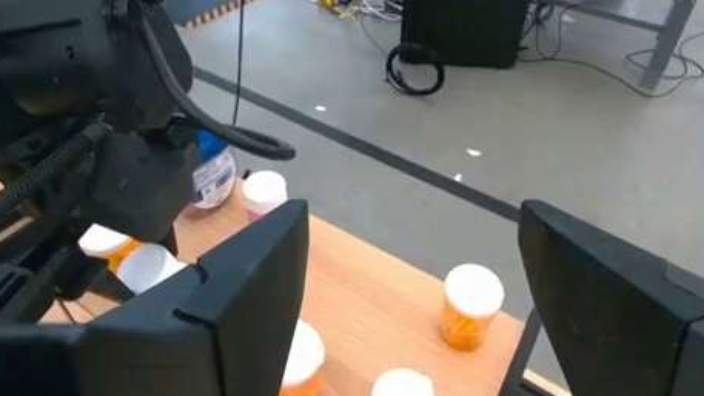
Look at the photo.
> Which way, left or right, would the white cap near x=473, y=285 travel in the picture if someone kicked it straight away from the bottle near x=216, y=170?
right
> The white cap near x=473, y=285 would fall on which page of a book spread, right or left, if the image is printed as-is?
right
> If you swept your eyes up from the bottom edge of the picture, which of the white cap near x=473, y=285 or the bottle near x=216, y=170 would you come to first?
the white cap
